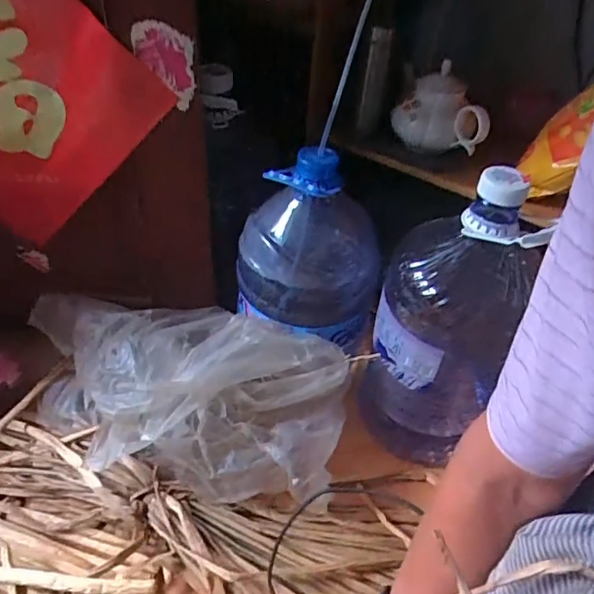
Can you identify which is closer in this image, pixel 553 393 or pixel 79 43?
pixel 553 393

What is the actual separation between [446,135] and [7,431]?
867 millimetres

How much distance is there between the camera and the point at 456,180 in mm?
839

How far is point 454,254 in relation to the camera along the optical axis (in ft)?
2.18

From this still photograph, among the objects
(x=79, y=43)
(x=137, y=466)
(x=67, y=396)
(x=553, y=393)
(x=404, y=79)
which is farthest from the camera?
(x=404, y=79)

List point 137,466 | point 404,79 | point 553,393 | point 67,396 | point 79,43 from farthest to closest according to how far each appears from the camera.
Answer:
1. point 404,79
2. point 67,396
3. point 137,466
4. point 79,43
5. point 553,393

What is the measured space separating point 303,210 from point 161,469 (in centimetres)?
44.3

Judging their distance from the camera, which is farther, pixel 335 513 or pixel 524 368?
pixel 335 513

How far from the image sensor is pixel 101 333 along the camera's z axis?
831 millimetres

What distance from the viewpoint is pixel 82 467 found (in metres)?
0.71

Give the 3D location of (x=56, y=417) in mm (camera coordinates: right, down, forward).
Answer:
(-392, 196, 833)

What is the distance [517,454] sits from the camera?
0.35 meters

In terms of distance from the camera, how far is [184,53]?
67.3 cm

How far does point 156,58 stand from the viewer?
64.9 cm

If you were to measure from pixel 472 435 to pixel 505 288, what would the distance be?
0.33 m

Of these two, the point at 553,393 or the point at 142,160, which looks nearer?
the point at 553,393

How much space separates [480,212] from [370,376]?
1.046ft

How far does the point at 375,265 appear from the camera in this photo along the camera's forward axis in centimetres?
81.3

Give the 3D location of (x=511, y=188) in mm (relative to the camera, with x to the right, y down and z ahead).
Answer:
(254, -128, 609)

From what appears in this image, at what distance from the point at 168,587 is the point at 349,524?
0.886 feet

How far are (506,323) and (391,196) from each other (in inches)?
10.27

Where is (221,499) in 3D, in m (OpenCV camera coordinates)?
(-0.110, 0.295, 0.751)

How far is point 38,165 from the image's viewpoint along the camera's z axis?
788 mm
